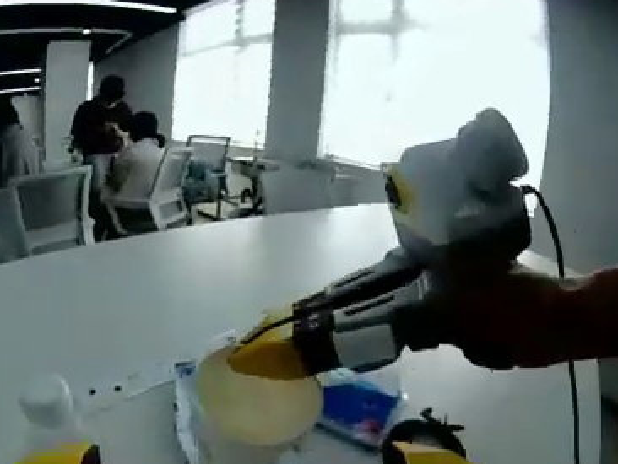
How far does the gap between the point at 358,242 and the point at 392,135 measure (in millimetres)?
1590

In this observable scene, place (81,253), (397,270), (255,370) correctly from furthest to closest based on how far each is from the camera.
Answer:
1. (81,253)
2. (397,270)
3. (255,370)

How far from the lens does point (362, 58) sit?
242.0cm

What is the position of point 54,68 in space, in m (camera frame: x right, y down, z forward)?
(-3.479, -2.539, 3.795)

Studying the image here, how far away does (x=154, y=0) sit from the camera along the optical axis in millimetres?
3525

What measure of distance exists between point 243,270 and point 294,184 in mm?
1046

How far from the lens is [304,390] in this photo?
16.9 cm

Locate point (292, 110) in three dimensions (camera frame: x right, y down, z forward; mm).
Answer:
(-111, -1010, 2848)

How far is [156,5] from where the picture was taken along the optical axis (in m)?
3.548

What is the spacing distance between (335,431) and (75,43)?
5723mm

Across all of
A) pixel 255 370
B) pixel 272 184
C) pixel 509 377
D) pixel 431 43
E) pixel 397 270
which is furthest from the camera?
pixel 431 43

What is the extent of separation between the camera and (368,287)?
8.53 inches

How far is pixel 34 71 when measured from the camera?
3974mm

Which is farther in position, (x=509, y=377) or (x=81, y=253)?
(x=81, y=253)

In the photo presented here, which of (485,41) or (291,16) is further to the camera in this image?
(291,16)

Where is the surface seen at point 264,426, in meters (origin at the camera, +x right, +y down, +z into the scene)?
(-0.020, 0.095, 0.156)

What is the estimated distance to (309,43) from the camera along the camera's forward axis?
8.538 ft

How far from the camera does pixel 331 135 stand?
2.741 metres

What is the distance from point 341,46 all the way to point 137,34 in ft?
11.436

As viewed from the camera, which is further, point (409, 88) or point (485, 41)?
point (409, 88)

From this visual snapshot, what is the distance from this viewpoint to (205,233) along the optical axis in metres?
0.977

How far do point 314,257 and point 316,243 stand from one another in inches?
4.02

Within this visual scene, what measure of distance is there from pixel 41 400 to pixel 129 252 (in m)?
0.717
